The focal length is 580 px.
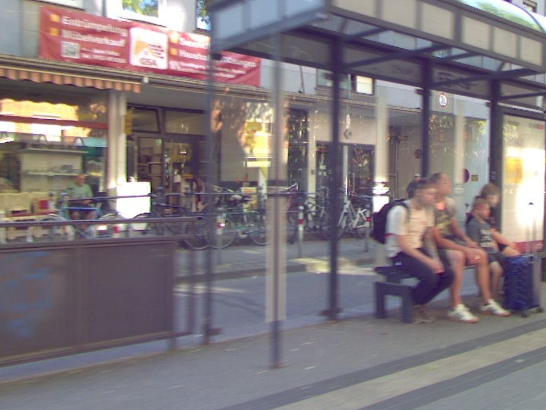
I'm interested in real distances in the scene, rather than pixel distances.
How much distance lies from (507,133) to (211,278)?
15.9 feet

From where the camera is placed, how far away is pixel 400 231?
520 centimetres

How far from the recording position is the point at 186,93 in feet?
47.9

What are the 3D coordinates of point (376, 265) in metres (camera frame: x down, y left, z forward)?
(0.54, -0.98, 5.43)

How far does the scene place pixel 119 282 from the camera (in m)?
8.43

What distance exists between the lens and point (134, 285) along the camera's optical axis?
8547 mm

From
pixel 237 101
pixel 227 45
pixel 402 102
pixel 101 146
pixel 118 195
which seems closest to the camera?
pixel 227 45

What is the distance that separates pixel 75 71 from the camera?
1160 cm

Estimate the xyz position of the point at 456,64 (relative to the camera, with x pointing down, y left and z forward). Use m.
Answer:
(-1.51, -2.06, 6.40)

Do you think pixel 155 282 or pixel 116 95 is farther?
pixel 116 95

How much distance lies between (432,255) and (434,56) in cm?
210

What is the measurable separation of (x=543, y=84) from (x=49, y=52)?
8.87 m

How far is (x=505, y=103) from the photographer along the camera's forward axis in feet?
22.5

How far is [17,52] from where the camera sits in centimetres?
1086

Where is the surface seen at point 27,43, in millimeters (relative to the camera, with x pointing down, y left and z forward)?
(-3221, 5057, 12385)

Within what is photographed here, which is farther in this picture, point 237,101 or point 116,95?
point 237,101

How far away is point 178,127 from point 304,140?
4.99 m

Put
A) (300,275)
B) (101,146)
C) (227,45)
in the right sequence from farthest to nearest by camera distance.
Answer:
(101,146) > (300,275) > (227,45)

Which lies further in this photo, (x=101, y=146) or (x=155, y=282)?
(x=101, y=146)

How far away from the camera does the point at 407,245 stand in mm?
5164

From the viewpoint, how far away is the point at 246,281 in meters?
8.83

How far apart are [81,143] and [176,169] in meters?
3.39

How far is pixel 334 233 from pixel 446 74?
2412 millimetres
